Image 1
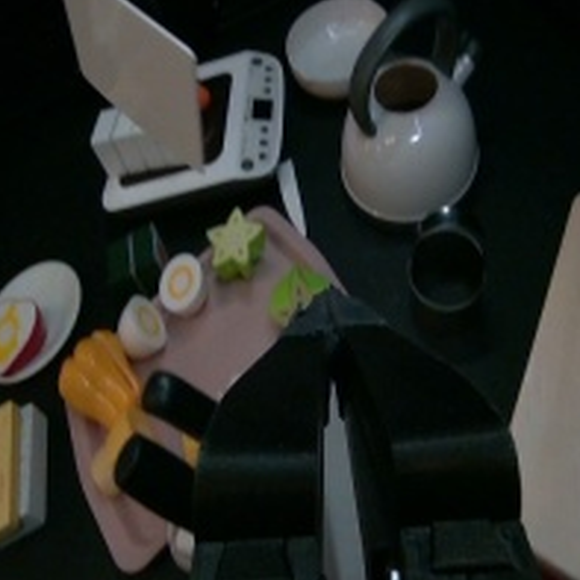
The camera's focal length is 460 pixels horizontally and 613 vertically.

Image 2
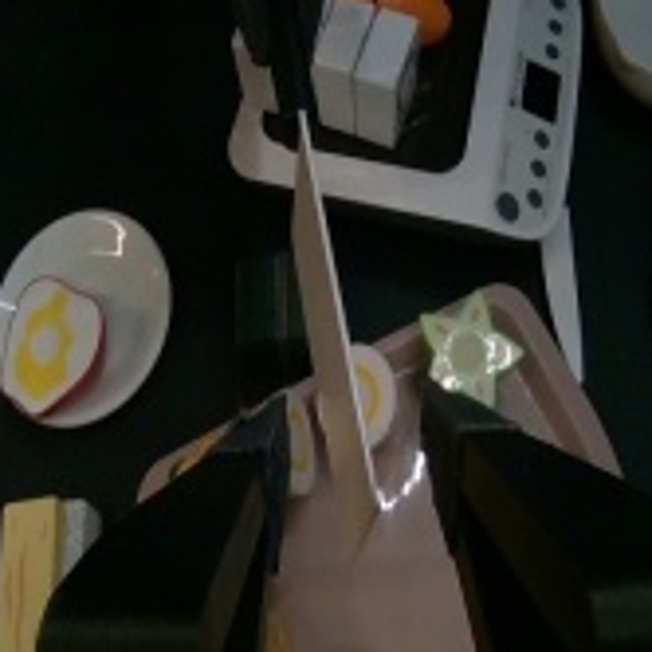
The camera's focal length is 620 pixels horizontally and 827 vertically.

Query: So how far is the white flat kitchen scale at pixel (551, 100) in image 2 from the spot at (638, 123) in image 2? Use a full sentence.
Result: The distance of the white flat kitchen scale at pixel (551, 100) in image 2 from the spot at (638, 123) in image 2 is about 6.5 centimeters.
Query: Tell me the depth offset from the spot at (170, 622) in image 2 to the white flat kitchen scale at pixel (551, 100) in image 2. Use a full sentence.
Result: Behind the spot at (170, 622) in image 2, at a greater camera distance, sits the white flat kitchen scale at pixel (551, 100) in image 2, by 25.5 centimeters.
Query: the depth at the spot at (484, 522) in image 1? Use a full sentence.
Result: The spot at (484, 522) in image 1 sits 7.2 centimeters from the camera.
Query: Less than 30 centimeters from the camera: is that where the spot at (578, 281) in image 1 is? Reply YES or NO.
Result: YES
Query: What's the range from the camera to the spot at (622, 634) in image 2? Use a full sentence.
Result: The depth of the spot at (622, 634) in image 2 is 7.2 centimeters.
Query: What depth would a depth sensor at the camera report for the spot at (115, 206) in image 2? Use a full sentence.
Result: The depth of the spot at (115, 206) in image 2 is 36.0 centimeters.
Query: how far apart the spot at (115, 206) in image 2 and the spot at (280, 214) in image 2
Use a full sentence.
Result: The segment joining the spot at (115, 206) in image 2 and the spot at (280, 214) in image 2 has a length of 9.7 centimeters.
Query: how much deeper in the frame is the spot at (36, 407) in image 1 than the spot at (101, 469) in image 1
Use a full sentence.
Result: The distance from the camera to the spot at (36, 407) in image 1 exceeds that to the spot at (101, 469) in image 1 by 6.6 centimeters.
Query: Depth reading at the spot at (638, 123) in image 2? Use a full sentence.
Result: The spot at (638, 123) in image 2 lies at roughly 35.3 centimeters from the camera.
